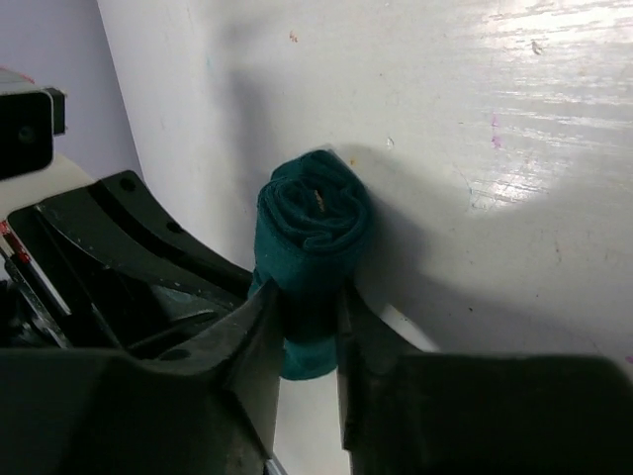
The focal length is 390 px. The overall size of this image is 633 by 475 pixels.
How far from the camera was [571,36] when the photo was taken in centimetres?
7.2

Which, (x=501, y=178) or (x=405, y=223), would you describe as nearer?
(x=501, y=178)

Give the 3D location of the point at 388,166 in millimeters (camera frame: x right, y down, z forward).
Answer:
(20, -22, 125)

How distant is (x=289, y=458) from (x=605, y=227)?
0.338 meters

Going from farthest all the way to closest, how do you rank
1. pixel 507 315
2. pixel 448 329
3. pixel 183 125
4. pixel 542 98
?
pixel 183 125, pixel 448 329, pixel 507 315, pixel 542 98

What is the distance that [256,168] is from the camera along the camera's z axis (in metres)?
0.215

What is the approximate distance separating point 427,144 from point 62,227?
151 millimetres

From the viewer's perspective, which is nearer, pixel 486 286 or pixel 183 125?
pixel 486 286

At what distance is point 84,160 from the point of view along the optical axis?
0.582 meters

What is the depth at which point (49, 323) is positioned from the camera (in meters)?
0.176

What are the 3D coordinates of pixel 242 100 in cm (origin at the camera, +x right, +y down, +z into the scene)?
(-4.3, -7.1, 20.5)

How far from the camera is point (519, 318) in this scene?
3.91 inches

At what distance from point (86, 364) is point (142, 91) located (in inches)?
18.12

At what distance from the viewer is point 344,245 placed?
12.9 centimetres

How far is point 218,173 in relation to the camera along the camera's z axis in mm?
276

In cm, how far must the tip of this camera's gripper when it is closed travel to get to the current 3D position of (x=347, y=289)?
2.7

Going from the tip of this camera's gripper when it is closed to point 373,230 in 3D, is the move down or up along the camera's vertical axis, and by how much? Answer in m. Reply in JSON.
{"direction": "up", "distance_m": 0.020}

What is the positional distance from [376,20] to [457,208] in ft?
0.193

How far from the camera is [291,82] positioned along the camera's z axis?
0.524 feet

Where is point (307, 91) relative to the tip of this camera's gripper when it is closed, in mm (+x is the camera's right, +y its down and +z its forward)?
(-1, -75, 2)

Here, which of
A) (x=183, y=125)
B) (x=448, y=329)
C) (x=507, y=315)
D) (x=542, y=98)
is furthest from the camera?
(x=183, y=125)

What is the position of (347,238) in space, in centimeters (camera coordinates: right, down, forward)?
(0.8, 0.1, 12.9)

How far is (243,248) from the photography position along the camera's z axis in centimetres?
27.4

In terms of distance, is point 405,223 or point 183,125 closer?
point 405,223

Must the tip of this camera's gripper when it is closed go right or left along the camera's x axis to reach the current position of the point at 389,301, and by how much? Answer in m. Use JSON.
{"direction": "right", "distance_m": 0.029}

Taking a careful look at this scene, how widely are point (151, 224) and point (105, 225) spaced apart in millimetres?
21

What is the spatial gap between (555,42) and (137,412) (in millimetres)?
92
